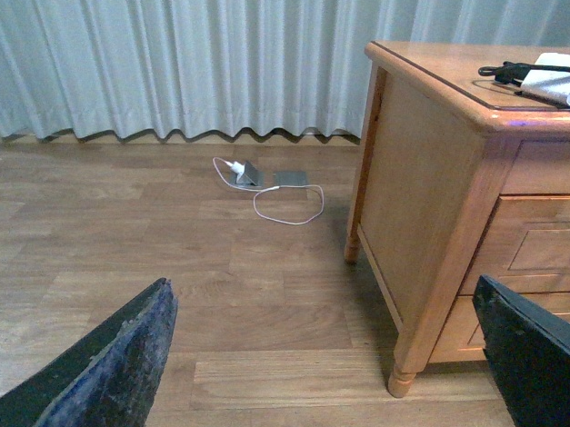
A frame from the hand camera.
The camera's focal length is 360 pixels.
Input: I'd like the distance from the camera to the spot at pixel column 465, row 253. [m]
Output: Looks like 0.437 m.
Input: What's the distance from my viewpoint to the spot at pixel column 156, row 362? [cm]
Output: About 8.7 cm.
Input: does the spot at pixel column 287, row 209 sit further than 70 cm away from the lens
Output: yes
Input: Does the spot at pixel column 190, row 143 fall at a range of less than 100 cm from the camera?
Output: no
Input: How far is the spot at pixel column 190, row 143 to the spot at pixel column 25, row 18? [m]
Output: The distance is about 0.741 m.
